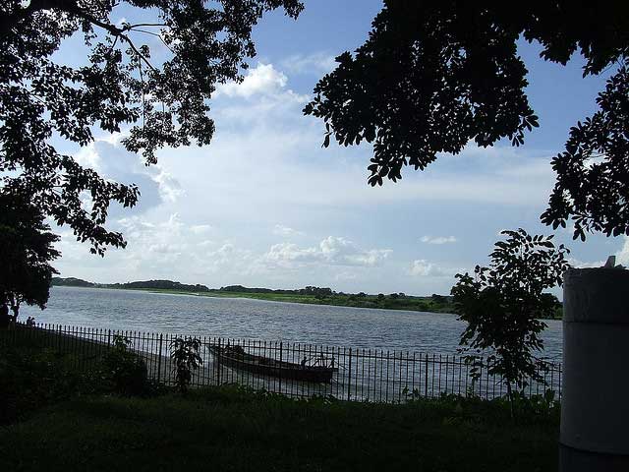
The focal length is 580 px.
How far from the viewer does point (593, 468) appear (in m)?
2.40

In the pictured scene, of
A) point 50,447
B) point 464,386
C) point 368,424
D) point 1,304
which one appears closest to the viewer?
point 50,447

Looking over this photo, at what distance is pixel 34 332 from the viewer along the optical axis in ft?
101

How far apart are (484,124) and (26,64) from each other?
27.3ft

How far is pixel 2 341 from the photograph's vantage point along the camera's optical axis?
21984 mm

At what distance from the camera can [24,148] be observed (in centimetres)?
1034

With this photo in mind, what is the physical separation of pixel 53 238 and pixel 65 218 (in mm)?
28743

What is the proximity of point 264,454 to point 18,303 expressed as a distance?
35.3m

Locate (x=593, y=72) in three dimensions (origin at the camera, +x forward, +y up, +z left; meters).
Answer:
(10.41, 2.94, -5.00)

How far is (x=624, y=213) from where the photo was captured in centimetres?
970

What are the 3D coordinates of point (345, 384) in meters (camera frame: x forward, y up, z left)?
(28.58, -7.33, -1.52)

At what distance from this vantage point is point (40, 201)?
1112cm

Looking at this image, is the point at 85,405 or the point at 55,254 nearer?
the point at 85,405

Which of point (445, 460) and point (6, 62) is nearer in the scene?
point (445, 460)

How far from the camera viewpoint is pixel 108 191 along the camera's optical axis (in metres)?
11.4

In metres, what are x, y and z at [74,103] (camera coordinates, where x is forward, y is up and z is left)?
(10.95, 2.49, 4.53)

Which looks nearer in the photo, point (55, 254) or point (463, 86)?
point (463, 86)

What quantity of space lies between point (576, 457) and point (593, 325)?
573 millimetres

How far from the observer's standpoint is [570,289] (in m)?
2.51

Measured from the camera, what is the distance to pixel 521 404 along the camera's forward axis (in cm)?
1248

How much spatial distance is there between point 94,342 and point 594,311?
28498 mm

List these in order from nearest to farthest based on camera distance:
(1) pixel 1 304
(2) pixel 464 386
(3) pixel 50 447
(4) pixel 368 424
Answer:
(3) pixel 50 447
(4) pixel 368 424
(2) pixel 464 386
(1) pixel 1 304

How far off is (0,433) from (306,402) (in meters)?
5.63
